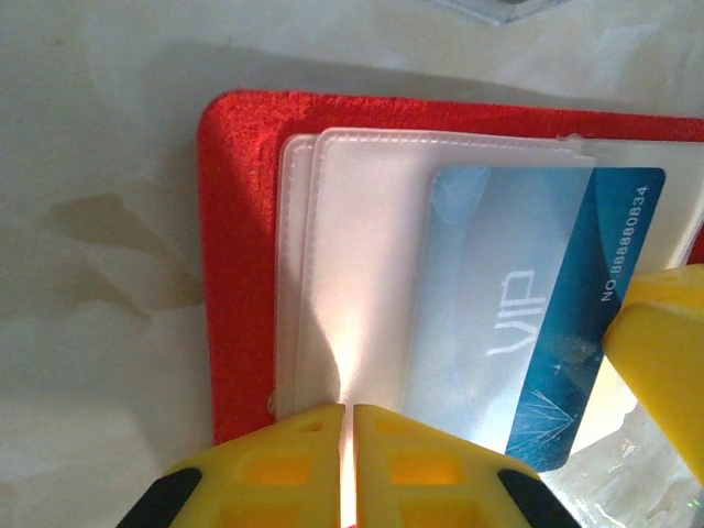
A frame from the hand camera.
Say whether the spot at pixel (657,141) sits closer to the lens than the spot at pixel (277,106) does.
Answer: No
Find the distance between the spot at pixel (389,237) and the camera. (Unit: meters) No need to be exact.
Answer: 0.08 meters
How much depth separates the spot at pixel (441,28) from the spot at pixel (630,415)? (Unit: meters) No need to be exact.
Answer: 0.10 meters
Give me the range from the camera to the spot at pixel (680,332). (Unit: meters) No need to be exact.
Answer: 0.09 meters
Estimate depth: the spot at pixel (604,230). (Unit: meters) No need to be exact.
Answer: 0.10 meters
